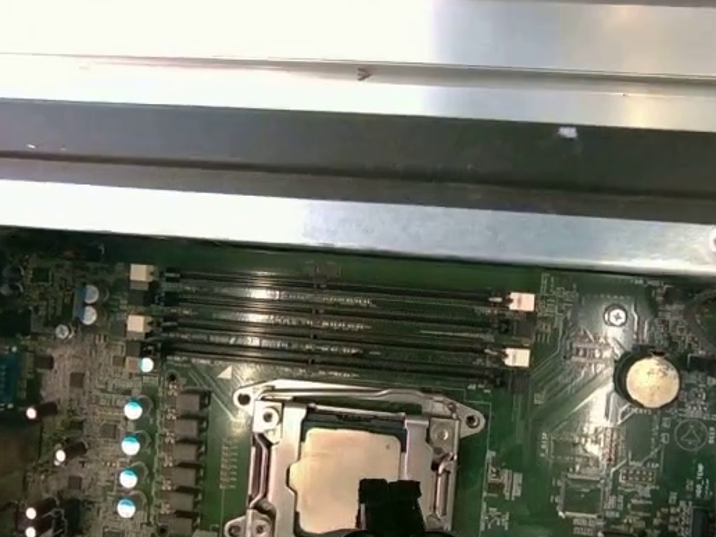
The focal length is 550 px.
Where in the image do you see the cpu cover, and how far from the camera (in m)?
(269, 458), 0.221 m

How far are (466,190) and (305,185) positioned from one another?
2.2 cm

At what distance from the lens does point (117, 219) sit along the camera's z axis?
0.260ft

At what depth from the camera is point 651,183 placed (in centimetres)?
7.2

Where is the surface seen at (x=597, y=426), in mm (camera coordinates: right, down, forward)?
(95, 63, 215)

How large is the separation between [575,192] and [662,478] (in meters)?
0.19

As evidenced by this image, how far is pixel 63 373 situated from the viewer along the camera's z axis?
23.5cm

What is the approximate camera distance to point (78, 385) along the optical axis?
9.17 inches

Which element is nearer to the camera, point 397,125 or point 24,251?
point 397,125

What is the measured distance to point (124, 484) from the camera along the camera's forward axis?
22.2 centimetres

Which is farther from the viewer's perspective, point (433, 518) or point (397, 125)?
point (433, 518)

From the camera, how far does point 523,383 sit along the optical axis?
0.715 ft

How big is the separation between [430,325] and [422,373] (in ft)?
0.07

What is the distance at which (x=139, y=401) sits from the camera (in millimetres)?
225

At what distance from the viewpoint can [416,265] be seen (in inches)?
8.76

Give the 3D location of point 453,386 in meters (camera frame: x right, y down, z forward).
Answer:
(0.038, 0.048, 0.220)

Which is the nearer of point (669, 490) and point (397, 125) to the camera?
point (397, 125)
